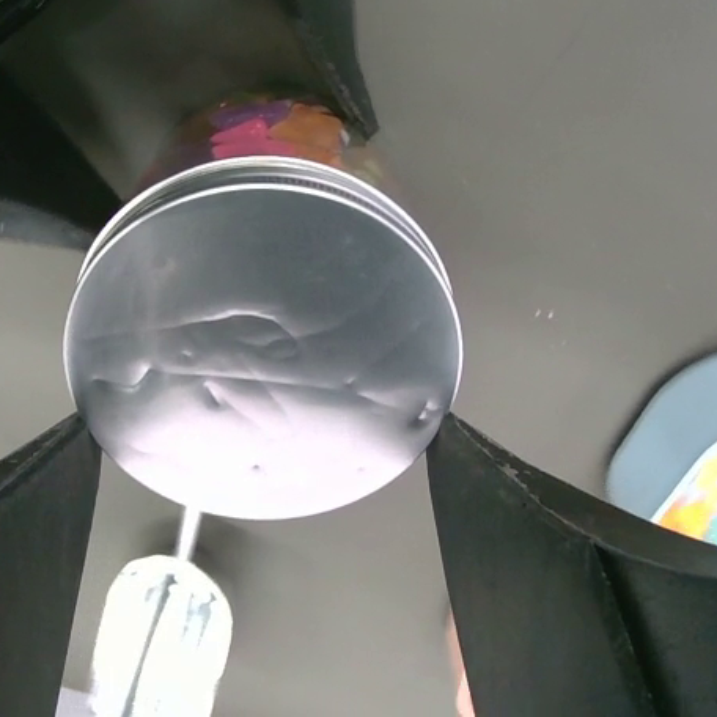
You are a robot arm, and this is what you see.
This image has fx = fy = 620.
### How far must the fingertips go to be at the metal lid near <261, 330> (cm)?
About 3.8 cm straight-line.

